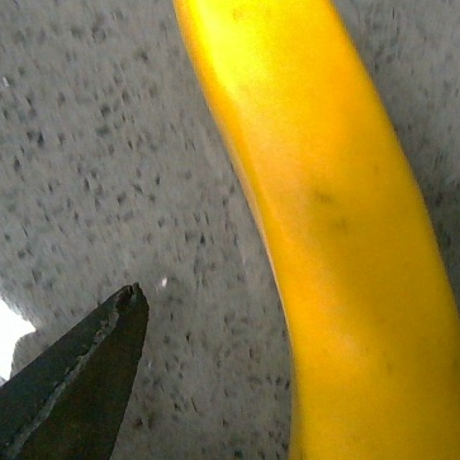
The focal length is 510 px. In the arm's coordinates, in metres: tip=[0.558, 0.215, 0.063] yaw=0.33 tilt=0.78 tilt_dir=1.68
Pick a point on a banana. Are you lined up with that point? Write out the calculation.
Banana: pixel (319, 226)
Spot straight below the gripper: (334, 294)
Offset right in the picture ~ -0.007 m
Offset up in the picture ~ 0.011 m
Picture right, in the arm's axes = (cos(yaw), sin(yaw)) = (cos(0.33), sin(0.33)) = (0.946, 0.324)
Picture up, in the arm's axes = (-sin(yaw), cos(yaw)) = (-0.324, 0.946)
Move = offset right * picture right + offset up * picture up = -0.007 * (0.946, 0.324) + 0.011 * (-0.324, 0.946) = (-0.010, 0.008) m
New position = tip + move = (0.558, 0.215) + (-0.010, 0.008) = (0.548, 0.223) m
Length of the move = sqrt((-0.010)**2 + 0.008**2) = 0.013 m
Lined up (within 0.02 m)? 0.013 < 0.02, so yes
